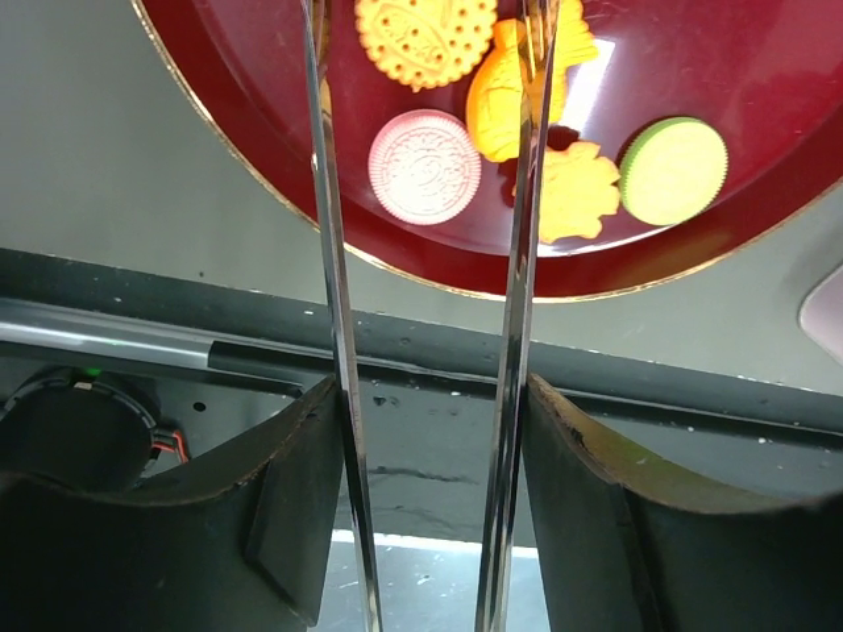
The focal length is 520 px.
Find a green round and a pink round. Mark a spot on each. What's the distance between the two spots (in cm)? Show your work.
Green round: at (673, 170), depth: about 21.2 cm
Pink round: at (424, 166), depth: about 20.3 cm
Gap across the image: about 10.3 cm
Depth gap = 21.2 - 20.3 = 0.9 cm
Distance = sqrt(gap across the image^2 + depth gap^2) = sqrt(10.3^2 + 0.9^2) = 10.3 cm
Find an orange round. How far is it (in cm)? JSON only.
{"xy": [424, 37], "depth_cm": 17.5}
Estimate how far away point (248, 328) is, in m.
0.258
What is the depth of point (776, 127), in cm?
21.3
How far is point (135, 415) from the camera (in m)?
0.245
